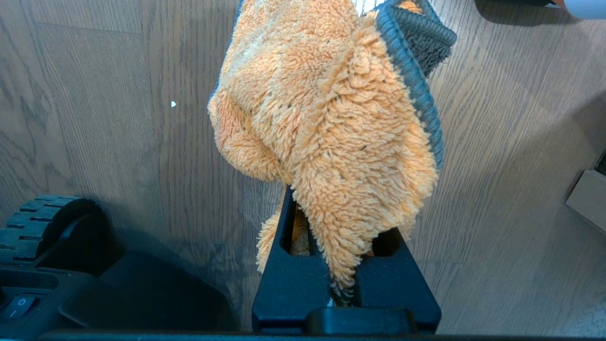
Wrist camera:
hey which is further back, the spot at 116,304 or the spot at 514,122

spot at 514,122

Work out how far the spot at 174,240 is from the camera's viewpoint. Answer in inches. Just the number.

19.3

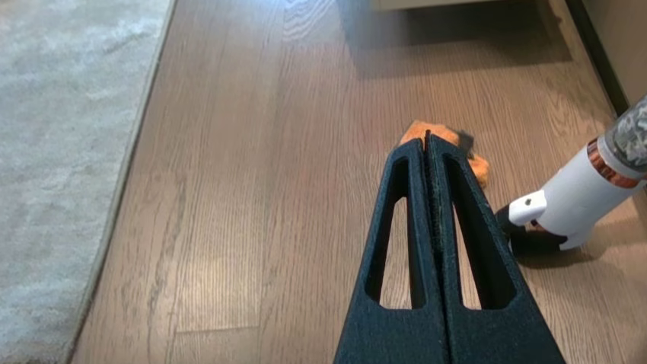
hey which is further back, the spot at 3,75 or the spot at 562,122

spot at 3,75

Work out how far the spot at 94,221 is from the camera's viewpoint. Answer in inches. Just the number.

34.8

